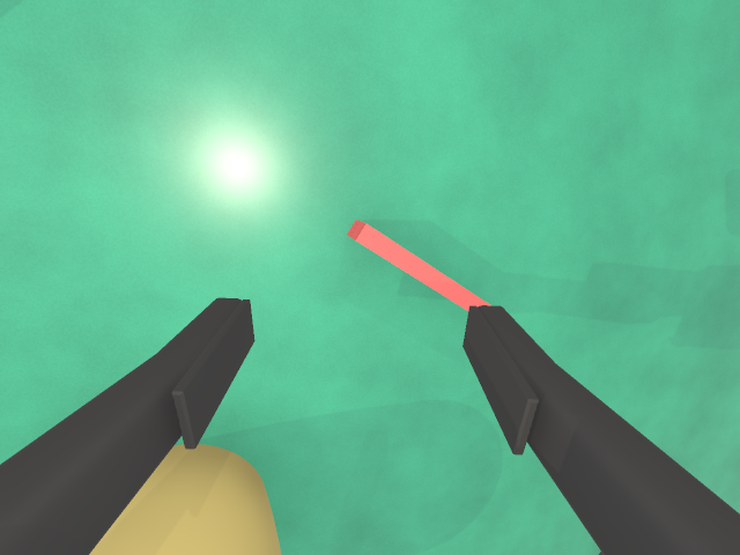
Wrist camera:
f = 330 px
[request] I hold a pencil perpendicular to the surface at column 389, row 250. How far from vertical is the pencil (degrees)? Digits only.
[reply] 0
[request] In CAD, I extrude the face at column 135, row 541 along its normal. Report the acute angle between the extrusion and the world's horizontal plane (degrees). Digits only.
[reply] 7
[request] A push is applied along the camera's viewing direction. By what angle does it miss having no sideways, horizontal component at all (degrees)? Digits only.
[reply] 19
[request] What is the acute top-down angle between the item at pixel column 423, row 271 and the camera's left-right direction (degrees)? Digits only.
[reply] 33
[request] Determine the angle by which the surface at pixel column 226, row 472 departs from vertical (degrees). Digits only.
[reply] 14
